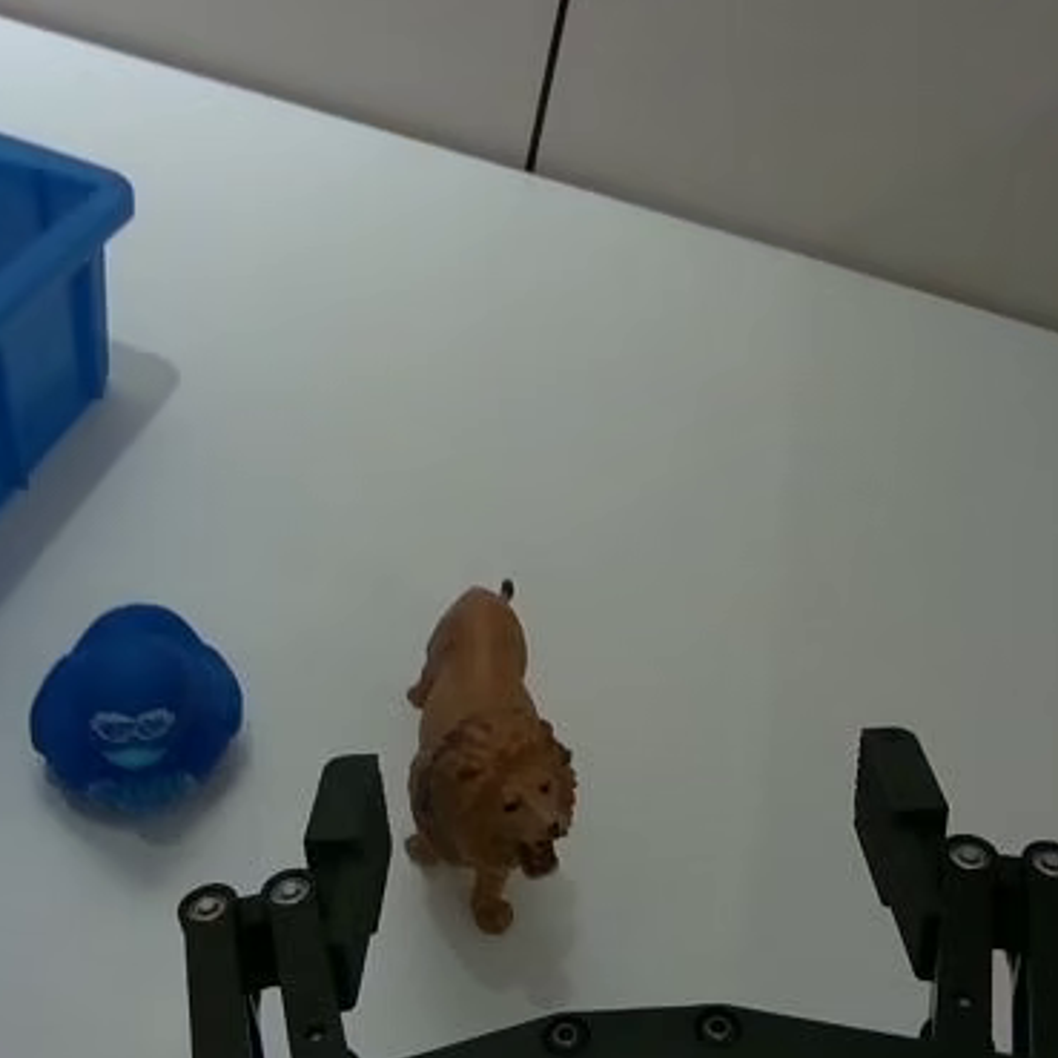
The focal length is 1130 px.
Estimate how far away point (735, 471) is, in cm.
42.4
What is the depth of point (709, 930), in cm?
28.3
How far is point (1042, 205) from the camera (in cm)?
53.8
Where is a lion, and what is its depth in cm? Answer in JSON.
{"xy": [485, 749], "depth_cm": 22.3}
